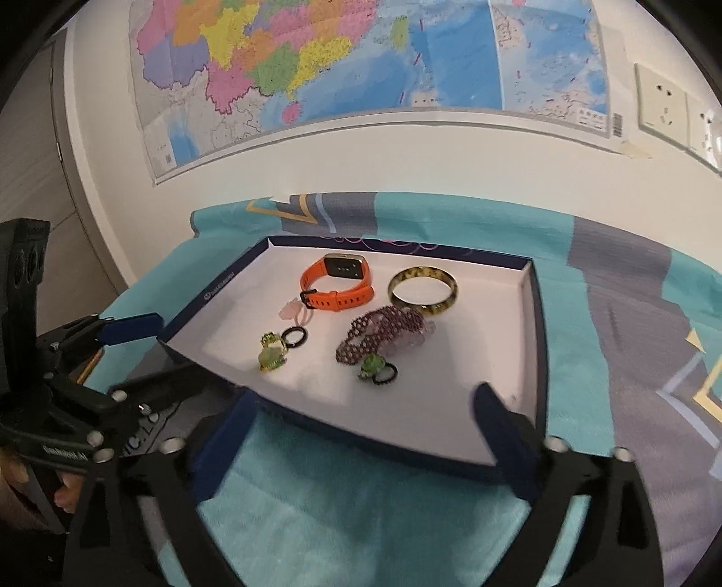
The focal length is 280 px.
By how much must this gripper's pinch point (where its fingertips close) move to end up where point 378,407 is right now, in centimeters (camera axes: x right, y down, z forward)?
(0.9, 2.3, 3.6)

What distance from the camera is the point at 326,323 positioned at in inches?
9.00

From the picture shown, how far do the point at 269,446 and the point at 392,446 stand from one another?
3.30 inches

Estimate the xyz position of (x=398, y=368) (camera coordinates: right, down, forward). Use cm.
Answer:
(2.5, 3.9, 18.5)

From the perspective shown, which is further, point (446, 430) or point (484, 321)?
point (484, 321)

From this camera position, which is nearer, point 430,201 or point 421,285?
point 421,285

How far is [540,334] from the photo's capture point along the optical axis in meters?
0.156

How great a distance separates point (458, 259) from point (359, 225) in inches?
6.74

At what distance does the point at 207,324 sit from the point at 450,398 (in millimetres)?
226

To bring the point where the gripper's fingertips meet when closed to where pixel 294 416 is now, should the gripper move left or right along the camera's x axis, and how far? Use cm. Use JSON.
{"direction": "left", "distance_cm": 4.0}

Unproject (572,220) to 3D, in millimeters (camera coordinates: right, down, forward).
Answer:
(246, -108, 242)

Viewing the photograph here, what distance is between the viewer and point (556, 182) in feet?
0.772

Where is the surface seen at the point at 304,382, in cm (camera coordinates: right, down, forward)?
(-4.1, 4.9, 18.7)

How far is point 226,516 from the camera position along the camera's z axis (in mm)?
116

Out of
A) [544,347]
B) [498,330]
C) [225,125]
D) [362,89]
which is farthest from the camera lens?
[225,125]

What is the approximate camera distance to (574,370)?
0.154 meters

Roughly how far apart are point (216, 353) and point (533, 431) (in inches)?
9.32

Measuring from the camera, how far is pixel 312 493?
12.9 centimetres

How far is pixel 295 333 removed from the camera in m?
0.226

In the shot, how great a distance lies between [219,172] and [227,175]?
0.027 meters

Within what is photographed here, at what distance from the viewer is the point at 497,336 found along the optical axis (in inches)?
7.54

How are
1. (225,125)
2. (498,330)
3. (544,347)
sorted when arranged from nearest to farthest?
(544,347)
(498,330)
(225,125)

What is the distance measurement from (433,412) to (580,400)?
10.5cm

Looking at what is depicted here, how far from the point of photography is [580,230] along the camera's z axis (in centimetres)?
23.8

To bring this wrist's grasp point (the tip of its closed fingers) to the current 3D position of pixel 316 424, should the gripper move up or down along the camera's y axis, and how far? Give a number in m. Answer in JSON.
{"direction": "down", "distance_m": 0.024}

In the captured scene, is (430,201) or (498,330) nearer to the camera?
(498,330)

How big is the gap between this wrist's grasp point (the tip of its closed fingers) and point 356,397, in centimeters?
4.8
